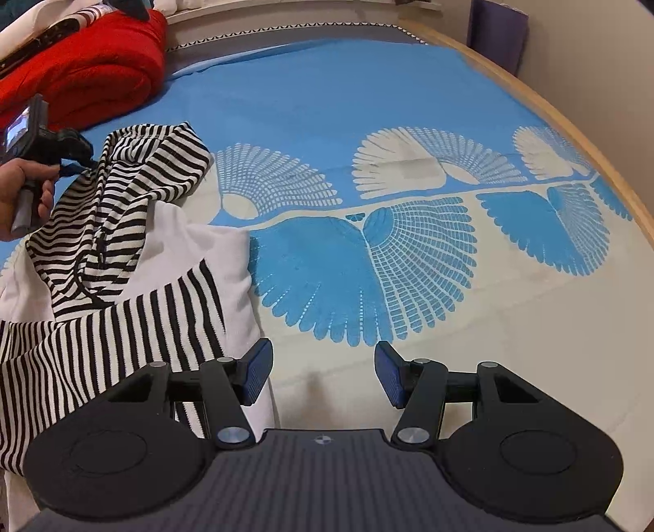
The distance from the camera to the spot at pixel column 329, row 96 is 19.3 inches.
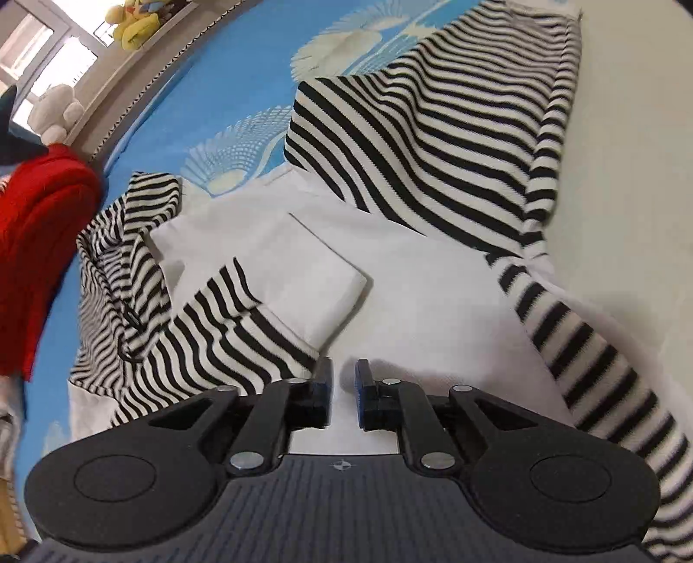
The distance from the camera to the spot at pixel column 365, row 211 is 8.3 inches.
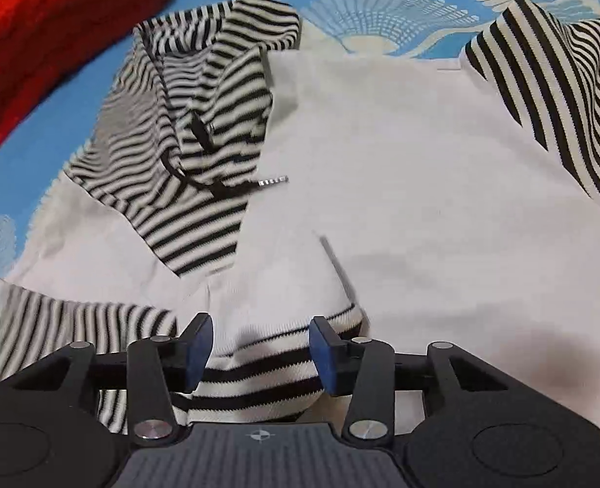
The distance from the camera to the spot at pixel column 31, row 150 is 19.3 inches.
